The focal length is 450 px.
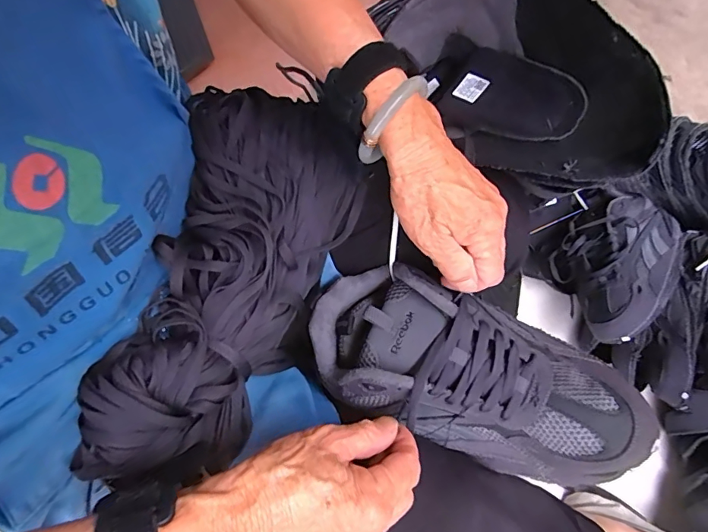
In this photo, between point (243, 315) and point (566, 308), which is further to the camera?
point (566, 308)

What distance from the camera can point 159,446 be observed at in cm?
28.5

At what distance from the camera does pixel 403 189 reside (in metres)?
0.29

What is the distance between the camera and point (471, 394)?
0.31 m

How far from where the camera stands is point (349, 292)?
37.7 cm

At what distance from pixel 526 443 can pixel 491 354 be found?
0.228 ft

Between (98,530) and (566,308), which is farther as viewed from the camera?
(566,308)

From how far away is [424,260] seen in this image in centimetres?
36.4

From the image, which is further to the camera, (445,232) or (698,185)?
(698,185)

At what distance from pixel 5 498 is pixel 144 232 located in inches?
7.92

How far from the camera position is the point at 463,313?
328 millimetres

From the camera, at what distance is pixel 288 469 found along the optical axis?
0.773ft

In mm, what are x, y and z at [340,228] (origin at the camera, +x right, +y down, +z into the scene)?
(-11, -32, 383)

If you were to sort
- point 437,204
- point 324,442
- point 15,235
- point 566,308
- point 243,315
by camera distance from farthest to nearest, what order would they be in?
point 566,308
point 243,315
point 437,204
point 324,442
point 15,235

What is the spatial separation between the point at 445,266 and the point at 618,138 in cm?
17.5

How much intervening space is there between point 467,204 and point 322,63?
0.14 meters

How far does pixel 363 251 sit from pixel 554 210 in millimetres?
489

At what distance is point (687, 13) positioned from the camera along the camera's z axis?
3.327 ft

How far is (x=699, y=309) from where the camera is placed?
56.6 centimetres

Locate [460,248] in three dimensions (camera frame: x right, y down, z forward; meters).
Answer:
(0.072, -0.012, 0.306)

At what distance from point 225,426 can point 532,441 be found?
0.22m

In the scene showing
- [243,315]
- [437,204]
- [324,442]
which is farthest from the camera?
[243,315]

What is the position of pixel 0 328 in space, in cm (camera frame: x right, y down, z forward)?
(-17.6, 3.1, 22.6)
